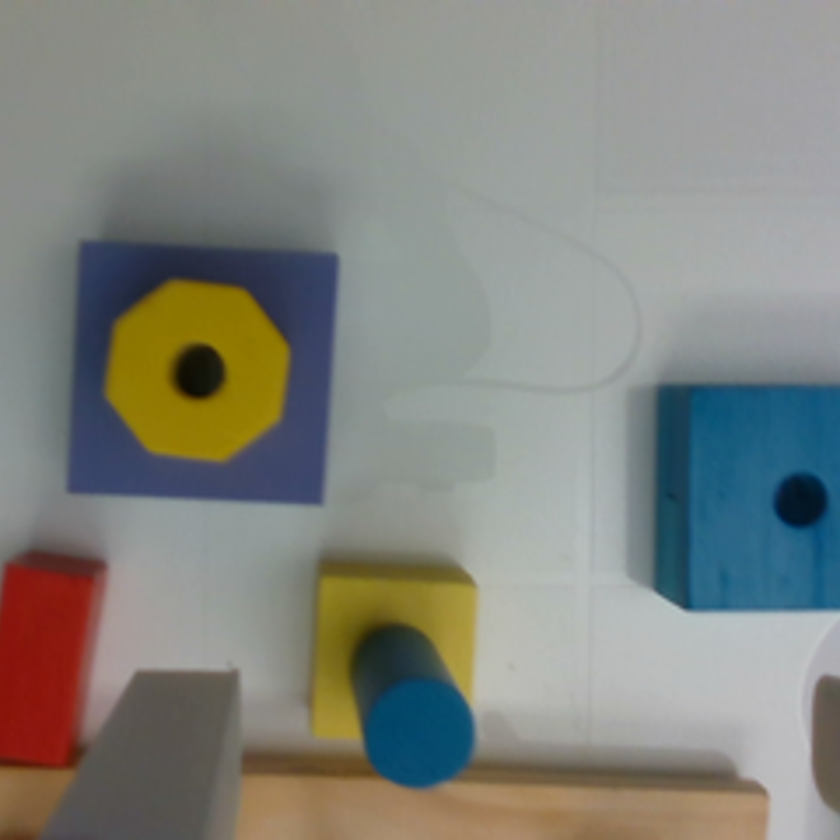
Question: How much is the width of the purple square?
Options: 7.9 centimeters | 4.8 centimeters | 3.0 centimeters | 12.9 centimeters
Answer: 7.9 centimeters

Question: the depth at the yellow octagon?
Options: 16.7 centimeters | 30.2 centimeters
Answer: 30.2 centimeters

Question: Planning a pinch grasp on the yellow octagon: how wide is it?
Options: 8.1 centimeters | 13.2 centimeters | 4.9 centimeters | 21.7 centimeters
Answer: 4.9 centimeters

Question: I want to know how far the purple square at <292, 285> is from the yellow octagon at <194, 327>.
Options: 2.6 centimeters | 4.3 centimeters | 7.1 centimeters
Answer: 4.3 centimeters

